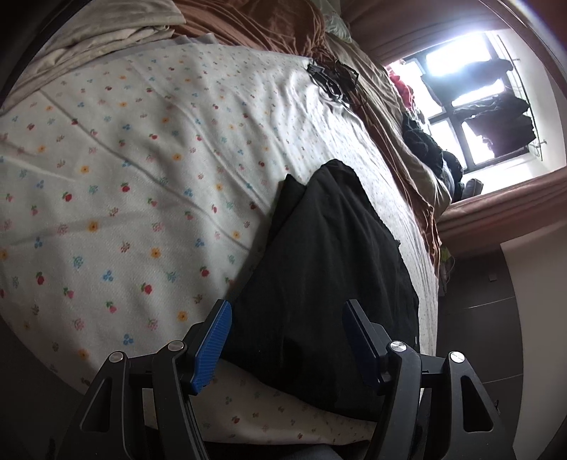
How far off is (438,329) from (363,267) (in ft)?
5.88

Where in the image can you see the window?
[471,95]

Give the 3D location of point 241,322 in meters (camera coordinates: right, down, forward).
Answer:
(-0.030, 0.053, 0.142)

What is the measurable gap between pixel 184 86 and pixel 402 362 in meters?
0.27

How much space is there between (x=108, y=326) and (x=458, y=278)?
2.27 m

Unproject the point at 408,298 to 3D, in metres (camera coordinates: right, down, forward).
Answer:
(0.257, 0.110, 0.393)

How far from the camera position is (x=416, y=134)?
97.2cm

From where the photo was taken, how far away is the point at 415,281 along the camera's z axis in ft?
2.07

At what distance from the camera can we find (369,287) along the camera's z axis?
0.26m

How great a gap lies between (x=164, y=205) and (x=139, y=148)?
5.1 centimetres

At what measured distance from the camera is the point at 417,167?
87.9 centimetres

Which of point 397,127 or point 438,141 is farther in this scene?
point 438,141

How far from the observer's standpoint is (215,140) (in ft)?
0.59

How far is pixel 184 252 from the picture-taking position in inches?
5.38

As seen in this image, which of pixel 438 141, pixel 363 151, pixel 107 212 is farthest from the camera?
pixel 438 141

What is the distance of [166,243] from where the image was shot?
12.8cm

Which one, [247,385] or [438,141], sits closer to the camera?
[247,385]

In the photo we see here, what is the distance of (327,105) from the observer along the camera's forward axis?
1.543ft
